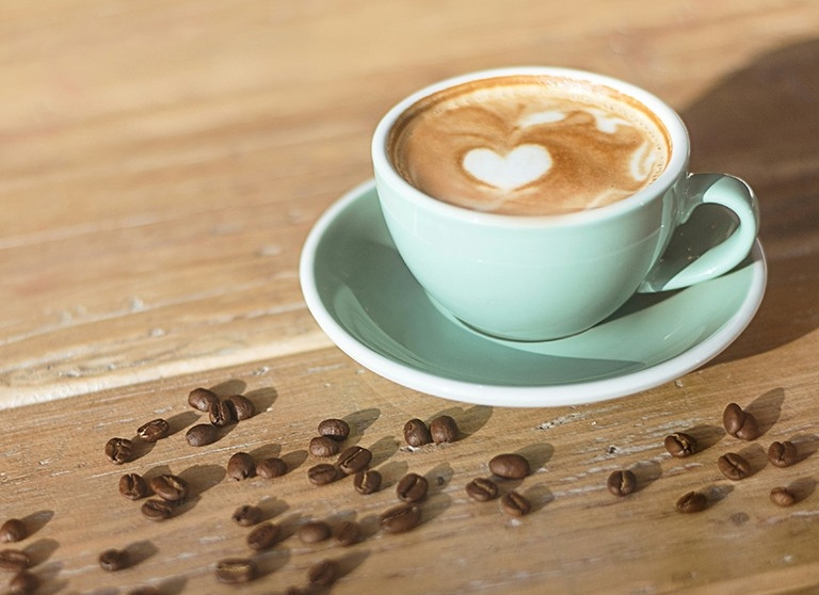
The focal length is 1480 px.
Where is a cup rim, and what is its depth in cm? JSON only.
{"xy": [542, 220], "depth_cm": 46.0}
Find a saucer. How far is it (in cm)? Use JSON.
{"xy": [504, 367], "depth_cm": 49.8}
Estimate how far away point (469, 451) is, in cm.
48.4
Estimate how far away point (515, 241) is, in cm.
46.3
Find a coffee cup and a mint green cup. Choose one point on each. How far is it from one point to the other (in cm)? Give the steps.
Coffee cup: at (548, 198), depth: about 48.1 cm
Mint green cup: at (564, 246), depth: about 46.3 cm
Offset across the image: about 1.7 cm
Depth offset = 48.1 - 46.3 = 1.8 cm
Straight-line distance = sqrt(offset across the image^2 + depth offset^2) = sqrt(1.7^2 + 1.8^2) = 2.5 cm
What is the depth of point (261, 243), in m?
0.604
